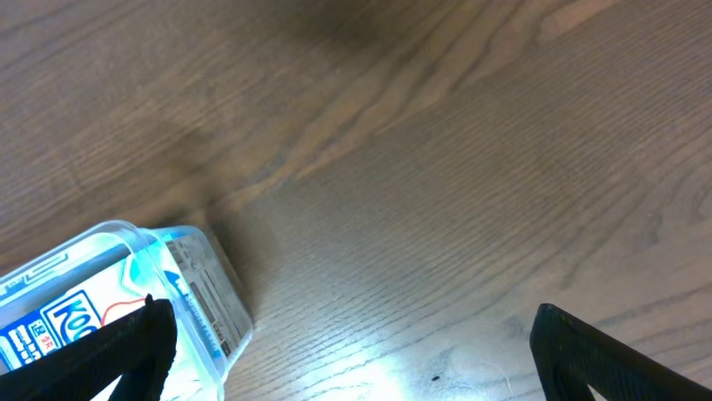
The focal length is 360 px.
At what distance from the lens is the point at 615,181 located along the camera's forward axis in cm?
28.1

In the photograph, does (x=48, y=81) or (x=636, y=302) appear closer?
(x=636, y=302)

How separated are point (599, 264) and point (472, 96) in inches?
6.57

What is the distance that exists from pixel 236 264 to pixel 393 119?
0.18m

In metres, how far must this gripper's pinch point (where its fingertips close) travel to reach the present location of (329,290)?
0.21

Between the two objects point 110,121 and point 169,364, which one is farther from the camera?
point 110,121

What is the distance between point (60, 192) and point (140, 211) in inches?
2.94

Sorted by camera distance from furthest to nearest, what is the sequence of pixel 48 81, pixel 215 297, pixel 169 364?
pixel 48 81 > pixel 215 297 > pixel 169 364

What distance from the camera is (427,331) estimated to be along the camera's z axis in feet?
0.96

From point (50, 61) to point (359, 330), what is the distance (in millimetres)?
351

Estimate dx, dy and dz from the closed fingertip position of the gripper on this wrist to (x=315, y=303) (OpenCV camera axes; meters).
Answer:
(-0.031, 0.052, 0.205)

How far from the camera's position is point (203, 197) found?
0.997 feet

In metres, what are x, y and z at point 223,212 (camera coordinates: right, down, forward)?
(-0.109, 0.011, 0.303)

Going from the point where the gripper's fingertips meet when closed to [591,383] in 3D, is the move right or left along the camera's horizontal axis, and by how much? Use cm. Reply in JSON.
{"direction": "right", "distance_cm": 4.9}

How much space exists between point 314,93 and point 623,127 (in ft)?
0.81

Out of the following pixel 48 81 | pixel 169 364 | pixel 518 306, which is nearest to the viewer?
pixel 169 364

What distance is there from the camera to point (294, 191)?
29.8 cm

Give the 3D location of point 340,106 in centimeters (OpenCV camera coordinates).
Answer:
(-1.0, -7.5, 29.4)

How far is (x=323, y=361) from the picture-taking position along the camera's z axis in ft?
0.99

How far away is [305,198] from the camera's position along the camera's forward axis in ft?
0.98

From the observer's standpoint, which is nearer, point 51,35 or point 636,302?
point 636,302

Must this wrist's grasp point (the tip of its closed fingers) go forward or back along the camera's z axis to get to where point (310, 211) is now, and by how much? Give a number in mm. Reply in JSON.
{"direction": "forward", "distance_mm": 203}

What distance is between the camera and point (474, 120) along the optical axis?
28.7cm

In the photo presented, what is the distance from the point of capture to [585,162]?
0.926 feet

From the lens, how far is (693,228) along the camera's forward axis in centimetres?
27.8

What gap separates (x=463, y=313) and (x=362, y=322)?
83 millimetres

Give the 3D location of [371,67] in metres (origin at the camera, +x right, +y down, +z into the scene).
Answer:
(0.015, -0.106, 0.291)
